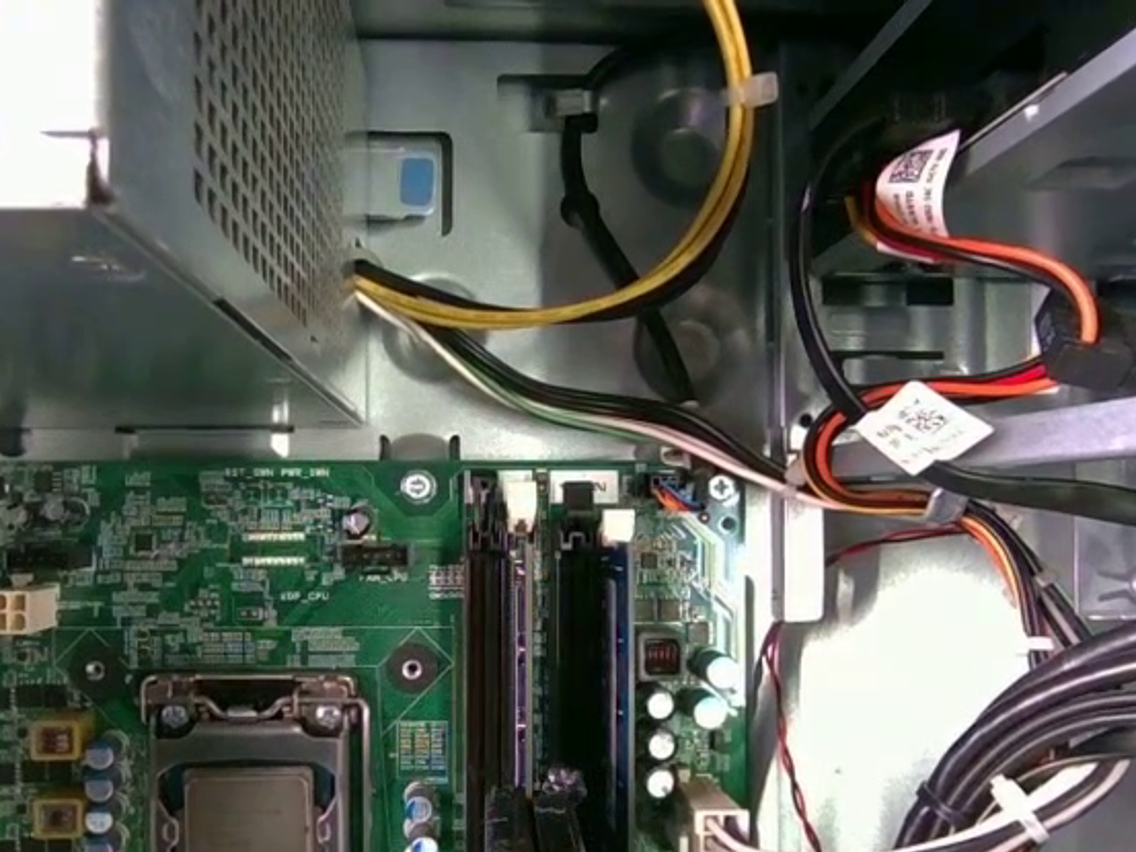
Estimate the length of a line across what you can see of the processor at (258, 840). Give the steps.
Real span ≈ 3.0 cm
Opposite edges: (183, 840), (313, 840)
Span in the image = 313 - 183 = 130 px
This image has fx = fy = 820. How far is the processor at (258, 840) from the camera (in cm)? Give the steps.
Depth = focal length * real span / span in the image = 820 * 3.0 / 130 = 18.9 cm
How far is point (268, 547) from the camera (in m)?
0.195
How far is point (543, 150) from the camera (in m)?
0.208
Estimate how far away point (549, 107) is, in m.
0.205
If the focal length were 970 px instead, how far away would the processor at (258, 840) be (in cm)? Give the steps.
Depth = focal length * real span / span in the image = 970 * 3.0 / 130 = 22.4 cm
